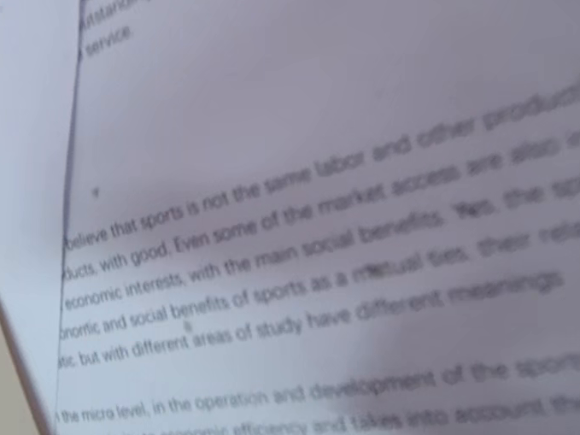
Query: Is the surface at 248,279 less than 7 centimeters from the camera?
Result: No.
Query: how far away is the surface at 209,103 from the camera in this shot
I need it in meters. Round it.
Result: 0.12 meters.
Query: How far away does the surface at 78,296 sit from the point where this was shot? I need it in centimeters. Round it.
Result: 13 centimeters.
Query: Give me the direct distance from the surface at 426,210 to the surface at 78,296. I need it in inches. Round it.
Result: 3 inches.
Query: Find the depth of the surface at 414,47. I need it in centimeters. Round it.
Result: 11 centimeters.
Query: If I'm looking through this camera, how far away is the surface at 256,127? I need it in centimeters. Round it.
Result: 12 centimeters.
